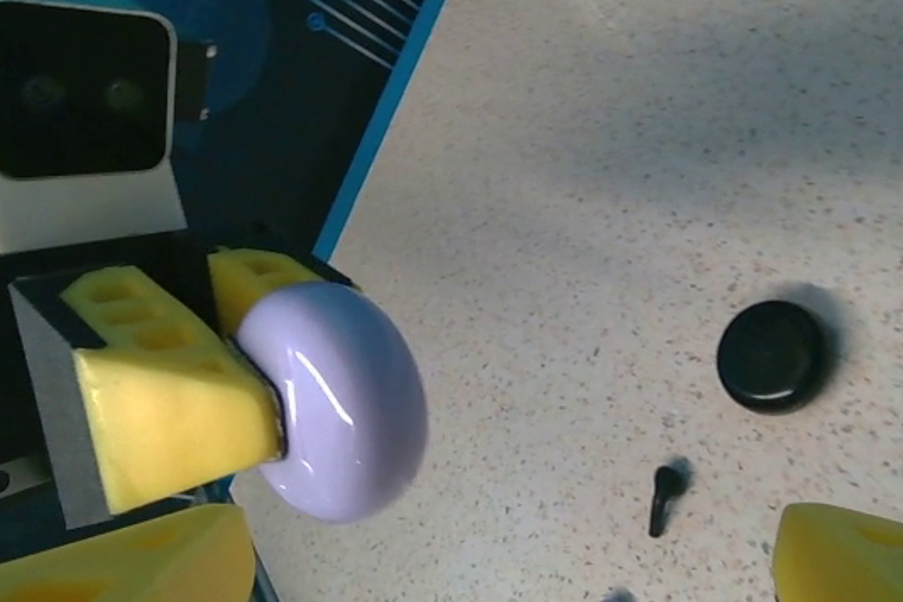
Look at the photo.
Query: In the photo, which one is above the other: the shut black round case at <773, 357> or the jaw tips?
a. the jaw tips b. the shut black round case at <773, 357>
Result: b
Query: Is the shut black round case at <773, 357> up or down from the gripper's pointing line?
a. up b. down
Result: b
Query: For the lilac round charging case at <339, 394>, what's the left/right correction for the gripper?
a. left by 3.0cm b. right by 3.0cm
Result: a
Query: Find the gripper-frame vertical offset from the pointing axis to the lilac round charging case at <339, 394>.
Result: up by 0.3cm
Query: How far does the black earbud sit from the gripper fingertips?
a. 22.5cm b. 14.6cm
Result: a
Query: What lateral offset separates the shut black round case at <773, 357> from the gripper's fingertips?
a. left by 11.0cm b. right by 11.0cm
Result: b
